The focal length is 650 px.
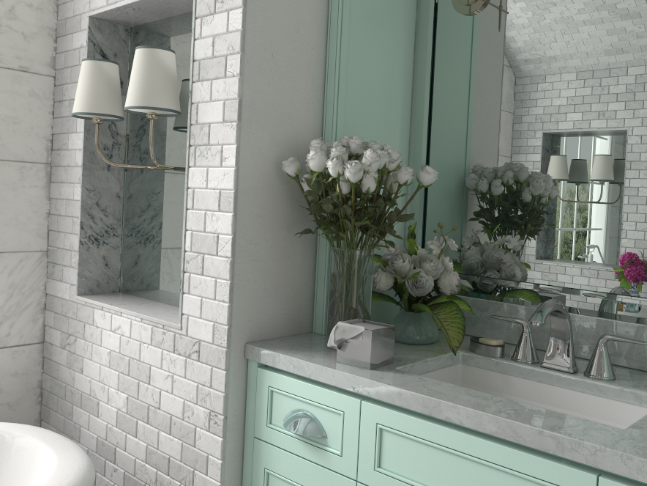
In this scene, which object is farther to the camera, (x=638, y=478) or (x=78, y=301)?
(x=78, y=301)

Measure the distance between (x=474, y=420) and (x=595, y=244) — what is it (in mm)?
818

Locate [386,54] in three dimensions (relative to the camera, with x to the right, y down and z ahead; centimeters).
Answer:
(22, -67, 228)

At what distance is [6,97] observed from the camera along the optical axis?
8.41 feet

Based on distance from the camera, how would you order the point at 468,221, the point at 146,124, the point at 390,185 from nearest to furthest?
the point at 390,185
the point at 468,221
the point at 146,124

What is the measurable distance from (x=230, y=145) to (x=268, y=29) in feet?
1.23

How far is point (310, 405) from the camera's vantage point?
5.96ft

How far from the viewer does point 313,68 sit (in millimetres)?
2102

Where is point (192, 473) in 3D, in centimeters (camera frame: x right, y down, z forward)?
(-41, 72, 206)

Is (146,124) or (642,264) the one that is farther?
(146,124)

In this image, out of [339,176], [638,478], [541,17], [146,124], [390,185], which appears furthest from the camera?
[146,124]

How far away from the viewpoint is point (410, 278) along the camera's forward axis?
201cm

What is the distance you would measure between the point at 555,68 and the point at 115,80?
1.53 m

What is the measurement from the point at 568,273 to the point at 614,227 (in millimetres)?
202

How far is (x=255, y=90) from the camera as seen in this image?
1928 mm

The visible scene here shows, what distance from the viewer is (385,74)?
7.49 ft

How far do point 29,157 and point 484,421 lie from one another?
82.8 inches

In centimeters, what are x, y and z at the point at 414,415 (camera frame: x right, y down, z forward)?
(22, 42, 159)

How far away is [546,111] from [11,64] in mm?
2042

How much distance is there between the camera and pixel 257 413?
6.43 ft

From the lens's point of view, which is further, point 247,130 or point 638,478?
point 247,130

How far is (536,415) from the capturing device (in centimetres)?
144

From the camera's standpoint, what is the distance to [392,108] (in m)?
2.33
